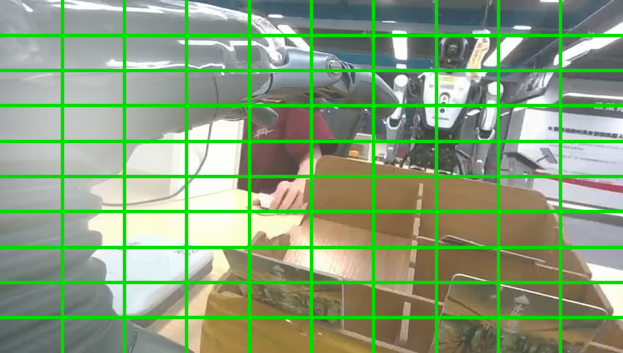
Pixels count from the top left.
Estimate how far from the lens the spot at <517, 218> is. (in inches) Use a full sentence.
The spot at <517, 218> lies at roughly 9.4 inches from the camera.
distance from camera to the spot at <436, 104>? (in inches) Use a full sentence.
Looking through the camera, the spot at <436, 104> is about 71.0 inches away.
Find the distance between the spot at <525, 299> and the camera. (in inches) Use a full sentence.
The depth at the spot at <525, 299> is 4.8 inches.
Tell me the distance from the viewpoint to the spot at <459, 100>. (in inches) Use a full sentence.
The spot at <459, 100> is at a depth of 68.6 inches.
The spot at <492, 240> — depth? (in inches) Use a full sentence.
In camera coordinates, the spot at <492, 240> has a depth of 9.6 inches.
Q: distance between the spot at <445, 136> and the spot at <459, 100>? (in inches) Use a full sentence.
The vector from the spot at <445, 136> to the spot at <459, 100> has a length of 9.1 inches.
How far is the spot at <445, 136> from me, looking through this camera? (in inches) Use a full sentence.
Measured from the camera, the spot at <445, 136> is 74.2 inches away.
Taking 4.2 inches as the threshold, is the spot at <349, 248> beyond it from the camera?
yes
